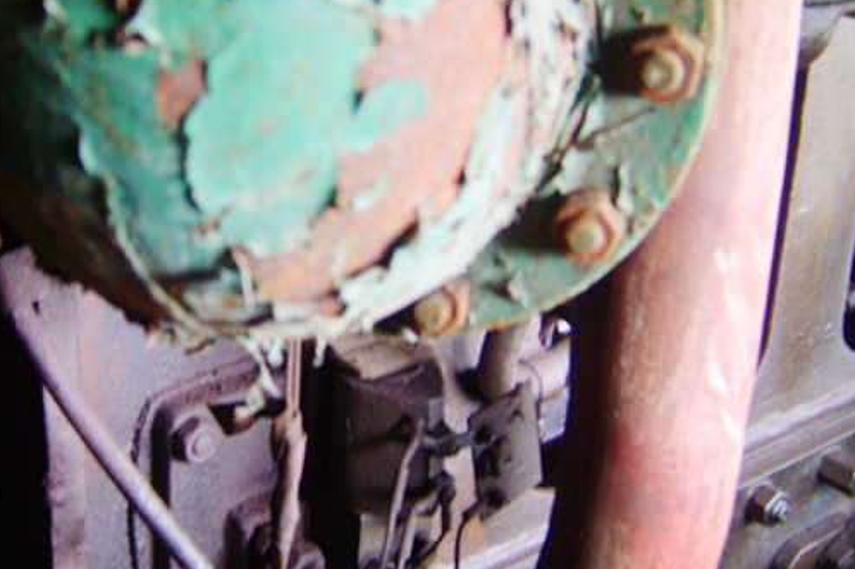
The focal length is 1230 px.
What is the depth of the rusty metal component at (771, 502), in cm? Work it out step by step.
Endpoints: (744, 506), (792, 506)
Actual size ≈ 4.4 cm
Size in pixels = 792 − 744 = 48 px
Depth = focal length × actual size / size in pixels = 1230 × 4.4 / 48 = 112.8 cm
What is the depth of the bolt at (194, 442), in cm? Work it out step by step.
Endpoints: (195, 413), (195, 464)
Actual size ≈ 3.2 cm
Size in pixels = 464 − 413 = 51 px
Depth = focal length × actual size / size in pixels = 1230 × 3.2 / 51 = 77.2 cm
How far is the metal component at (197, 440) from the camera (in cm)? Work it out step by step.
Endpoints: (197, 411), (197, 464)
Actual size ≈ 3.3 cm
Size in pixels = 464 − 411 = 53 px
Depth = focal length × actual size / size in pixels = 1230 × 3.3 / 53 = 76.6 cm
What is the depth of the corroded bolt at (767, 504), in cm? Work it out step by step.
Endpoints: (744, 506), (791, 506)
Actual size ≈ 4.4 cm
Size in pixels = 791 − 744 = 47 px
Depth = focal length × actual size / size in pixels = 1230 × 4.4 / 47 = 115.1 cm
